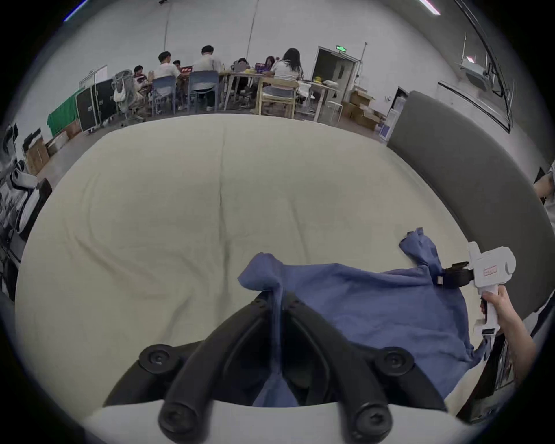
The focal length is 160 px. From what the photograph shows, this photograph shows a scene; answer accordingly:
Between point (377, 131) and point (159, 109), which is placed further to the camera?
point (377, 131)

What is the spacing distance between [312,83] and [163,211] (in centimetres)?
289.9

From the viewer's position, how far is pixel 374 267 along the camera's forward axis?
0.273 meters

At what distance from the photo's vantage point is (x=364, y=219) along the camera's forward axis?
355 mm

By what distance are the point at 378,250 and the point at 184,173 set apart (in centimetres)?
48.2

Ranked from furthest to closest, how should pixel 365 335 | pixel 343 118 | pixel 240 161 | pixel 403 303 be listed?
pixel 343 118
pixel 240 161
pixel 403 303
pixel 365 335

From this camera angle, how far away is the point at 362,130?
11.621 feet

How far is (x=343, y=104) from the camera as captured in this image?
443.9 cm

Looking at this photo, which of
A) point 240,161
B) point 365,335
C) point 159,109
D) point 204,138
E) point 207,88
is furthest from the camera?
point 159,109

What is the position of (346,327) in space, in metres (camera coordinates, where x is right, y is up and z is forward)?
(0.079, -0.121, 0.155)

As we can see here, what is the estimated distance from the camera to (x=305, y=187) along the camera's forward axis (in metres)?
0.390

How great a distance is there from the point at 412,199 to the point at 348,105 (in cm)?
550.3

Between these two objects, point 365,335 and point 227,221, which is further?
point 227,221

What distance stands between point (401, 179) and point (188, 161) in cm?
82.0

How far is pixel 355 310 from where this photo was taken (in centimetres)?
17.0

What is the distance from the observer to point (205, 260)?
0.761 feet

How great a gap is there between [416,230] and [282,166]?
0.397 metres

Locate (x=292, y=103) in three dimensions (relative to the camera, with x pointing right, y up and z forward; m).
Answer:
(0.227, 1.792, 2.040)

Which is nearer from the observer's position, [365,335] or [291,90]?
[365,335]

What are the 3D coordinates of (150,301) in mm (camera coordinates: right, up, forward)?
(-181, -113, 170)

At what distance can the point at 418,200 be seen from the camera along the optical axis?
0.499m

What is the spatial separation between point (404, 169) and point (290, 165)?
0.717 m

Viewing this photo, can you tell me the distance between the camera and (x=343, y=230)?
0.320m
